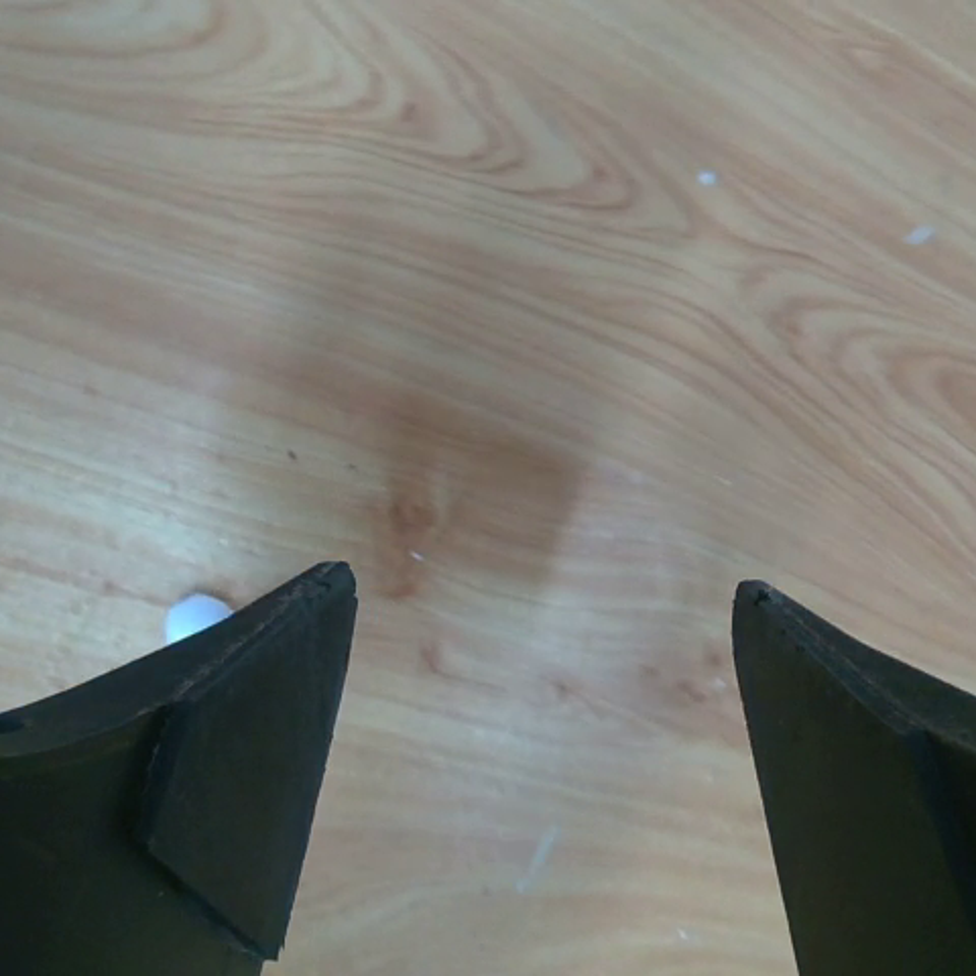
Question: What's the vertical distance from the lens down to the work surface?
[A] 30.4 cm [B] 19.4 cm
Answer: [B]

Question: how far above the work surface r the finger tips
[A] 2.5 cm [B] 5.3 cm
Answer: [B]

